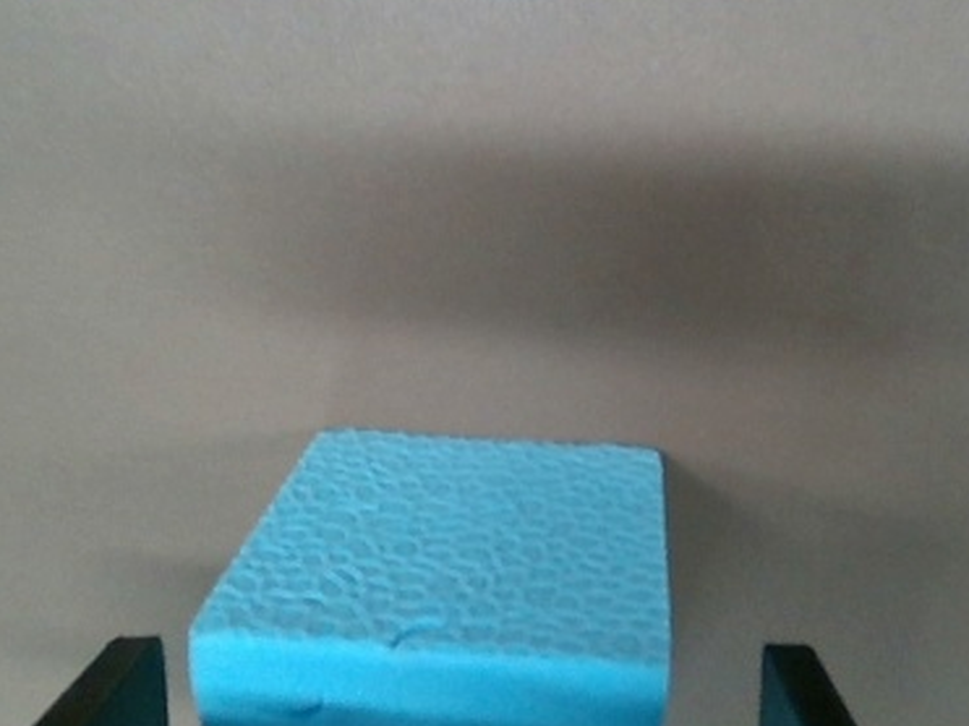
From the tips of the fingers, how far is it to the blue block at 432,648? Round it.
0.04 meters in a straight line.

